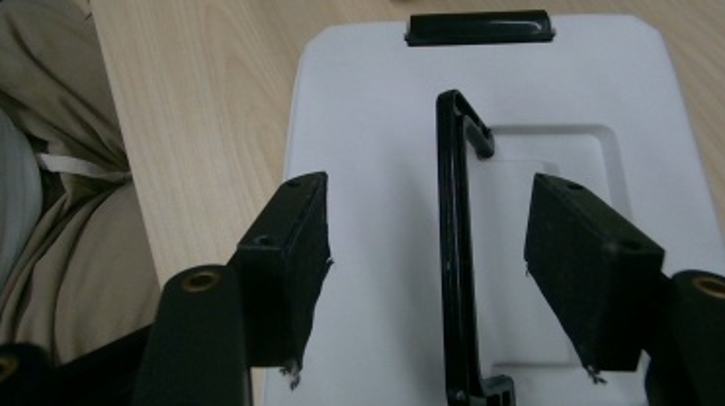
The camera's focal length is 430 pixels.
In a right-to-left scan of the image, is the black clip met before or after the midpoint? Before.
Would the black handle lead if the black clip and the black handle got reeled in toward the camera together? Yes.
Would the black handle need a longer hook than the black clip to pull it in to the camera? No.
